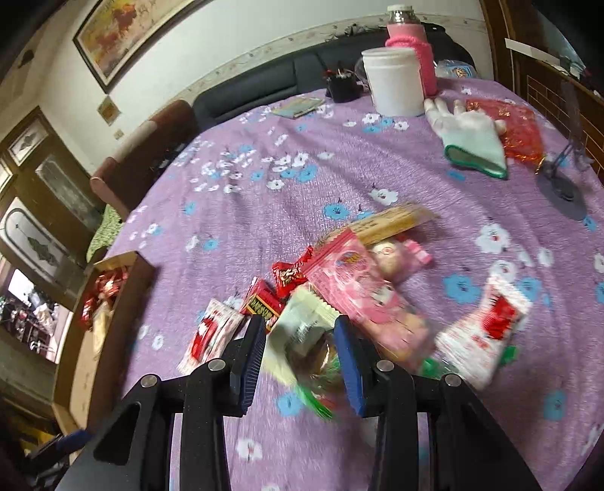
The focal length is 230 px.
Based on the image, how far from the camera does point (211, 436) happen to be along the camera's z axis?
0.045m

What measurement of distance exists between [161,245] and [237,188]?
0.143 meters

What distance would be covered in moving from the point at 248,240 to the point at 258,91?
1376 mm

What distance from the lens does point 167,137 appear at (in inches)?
49.80

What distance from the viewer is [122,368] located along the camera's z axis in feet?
0.646

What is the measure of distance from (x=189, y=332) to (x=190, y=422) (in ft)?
0.528

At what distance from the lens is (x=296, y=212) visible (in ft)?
0.731

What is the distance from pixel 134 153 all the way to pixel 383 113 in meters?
1.451

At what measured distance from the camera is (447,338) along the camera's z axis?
0.098m

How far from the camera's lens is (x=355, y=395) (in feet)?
0.227

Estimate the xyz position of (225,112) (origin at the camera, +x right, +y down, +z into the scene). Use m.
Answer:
(-0.491, -0.988, 1.268)

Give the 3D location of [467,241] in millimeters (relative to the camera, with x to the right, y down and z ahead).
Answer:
(126, -14, 139)

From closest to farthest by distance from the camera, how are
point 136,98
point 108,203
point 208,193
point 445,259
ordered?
point 445,259 < point 208,193 < point 108,203 < point 136,98

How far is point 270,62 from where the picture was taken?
40.71 inches

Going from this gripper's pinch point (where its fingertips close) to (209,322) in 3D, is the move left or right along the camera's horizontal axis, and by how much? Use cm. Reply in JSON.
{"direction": "left", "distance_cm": 7.3}

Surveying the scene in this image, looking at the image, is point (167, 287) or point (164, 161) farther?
point (164, 161)

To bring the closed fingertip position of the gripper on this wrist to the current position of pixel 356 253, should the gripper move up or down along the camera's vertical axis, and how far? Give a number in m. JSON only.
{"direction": "up", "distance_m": 0.040}

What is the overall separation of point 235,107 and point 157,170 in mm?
639

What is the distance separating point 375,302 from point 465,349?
0.057 m

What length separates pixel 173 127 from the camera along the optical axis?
1.299 metres

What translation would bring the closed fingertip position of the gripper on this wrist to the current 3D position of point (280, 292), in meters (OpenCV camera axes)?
(-0.014, -0.013, 0.042)

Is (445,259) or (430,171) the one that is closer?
(445,259)

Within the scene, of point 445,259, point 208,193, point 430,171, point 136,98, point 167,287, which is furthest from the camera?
point 136,98

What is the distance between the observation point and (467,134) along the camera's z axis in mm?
172

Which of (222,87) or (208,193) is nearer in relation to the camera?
(208,193)

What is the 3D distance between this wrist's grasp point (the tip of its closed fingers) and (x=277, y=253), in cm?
8.9

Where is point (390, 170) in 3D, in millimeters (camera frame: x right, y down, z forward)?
(93, -91, 207)
